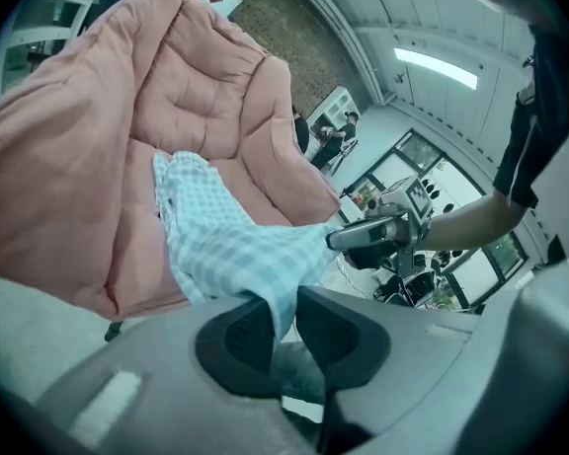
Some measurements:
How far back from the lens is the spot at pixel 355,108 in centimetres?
237.1 centimeters
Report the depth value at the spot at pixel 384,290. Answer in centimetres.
169.4 centimeters
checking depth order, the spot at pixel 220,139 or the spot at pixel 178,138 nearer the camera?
The spot at pixel 178,138
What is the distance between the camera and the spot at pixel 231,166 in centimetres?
45.6 centimeters
